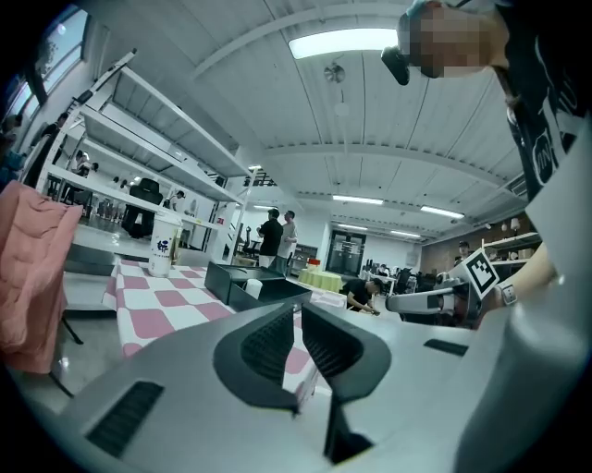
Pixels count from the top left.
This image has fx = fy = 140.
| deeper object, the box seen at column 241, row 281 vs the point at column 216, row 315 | the box seen at column 241, row 281 |
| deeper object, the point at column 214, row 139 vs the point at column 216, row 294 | the point at column 214, row 139 |
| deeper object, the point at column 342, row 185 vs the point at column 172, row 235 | the point at column 342, row 185 |
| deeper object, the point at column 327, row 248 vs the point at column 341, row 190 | the point at column 327, row 248 |
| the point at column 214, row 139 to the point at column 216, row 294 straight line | 157.8 cm |
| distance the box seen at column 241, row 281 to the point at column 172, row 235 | 25.1 cm |
